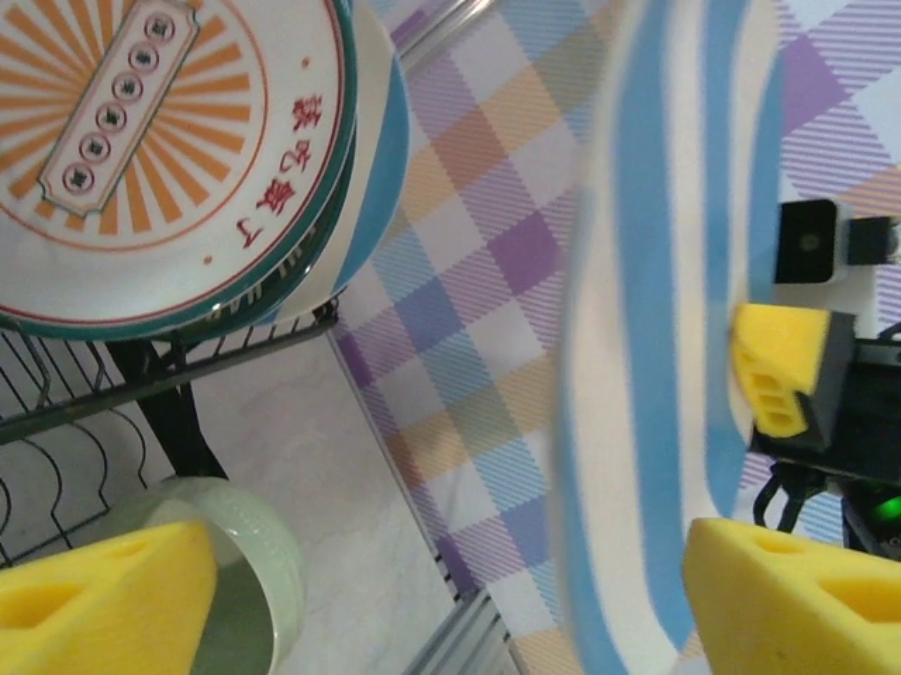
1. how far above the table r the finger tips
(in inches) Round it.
16
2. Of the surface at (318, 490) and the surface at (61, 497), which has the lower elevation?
surface at (318, 490)
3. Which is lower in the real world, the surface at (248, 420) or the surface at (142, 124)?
surface at (248, 420)
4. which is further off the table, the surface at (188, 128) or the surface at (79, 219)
surface at (188, 128)
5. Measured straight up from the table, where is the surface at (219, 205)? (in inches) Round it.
12
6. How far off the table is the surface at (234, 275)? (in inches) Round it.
12
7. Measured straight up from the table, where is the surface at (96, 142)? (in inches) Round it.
11
